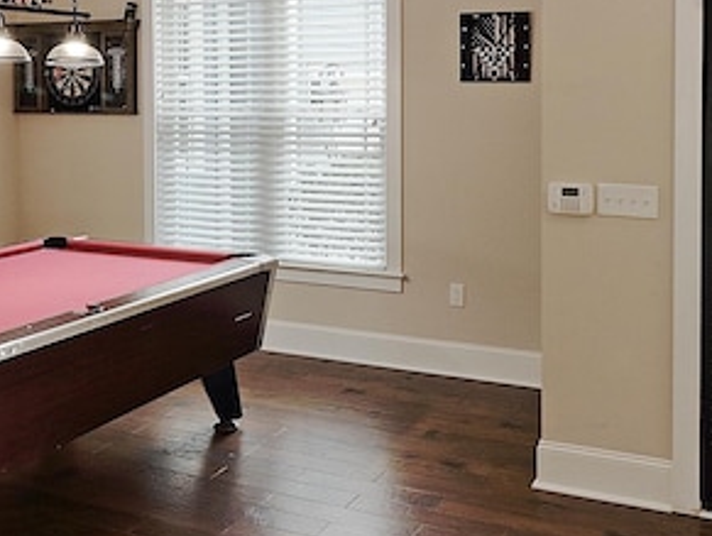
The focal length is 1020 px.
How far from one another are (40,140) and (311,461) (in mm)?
3383

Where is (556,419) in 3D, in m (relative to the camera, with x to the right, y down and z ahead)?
(0.77, 0.59, 4.18)

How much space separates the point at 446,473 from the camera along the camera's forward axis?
4309 mm

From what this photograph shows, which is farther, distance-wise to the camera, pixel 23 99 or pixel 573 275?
pixel 23 99

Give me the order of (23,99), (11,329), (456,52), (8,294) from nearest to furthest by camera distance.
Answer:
(11,329) → (8,294) → (456,52) → (23,99)

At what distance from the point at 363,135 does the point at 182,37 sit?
4.40 feet

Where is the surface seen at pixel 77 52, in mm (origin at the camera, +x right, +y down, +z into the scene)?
(-1118, -865, 3956)

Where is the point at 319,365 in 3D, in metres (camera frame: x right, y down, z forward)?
(-0.22, 0.56, 5.93)

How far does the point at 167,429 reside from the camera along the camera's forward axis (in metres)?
4.74

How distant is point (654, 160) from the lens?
3.91m

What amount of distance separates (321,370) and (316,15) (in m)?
2.03

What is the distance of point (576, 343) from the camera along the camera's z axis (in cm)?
412

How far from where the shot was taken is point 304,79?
595 centimetres

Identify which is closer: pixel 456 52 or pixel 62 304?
pixel 62 304

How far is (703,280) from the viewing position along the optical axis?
3.90 meters

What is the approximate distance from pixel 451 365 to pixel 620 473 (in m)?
1.77

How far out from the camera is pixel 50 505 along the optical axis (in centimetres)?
382

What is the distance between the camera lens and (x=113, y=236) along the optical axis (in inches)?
255

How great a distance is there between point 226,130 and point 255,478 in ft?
8.73

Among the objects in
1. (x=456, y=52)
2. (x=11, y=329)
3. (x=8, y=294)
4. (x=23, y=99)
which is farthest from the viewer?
(x=23, y=99)

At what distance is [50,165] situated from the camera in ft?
21.7

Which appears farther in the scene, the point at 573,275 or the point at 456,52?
the point at 456,52

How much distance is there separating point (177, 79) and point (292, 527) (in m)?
3.39
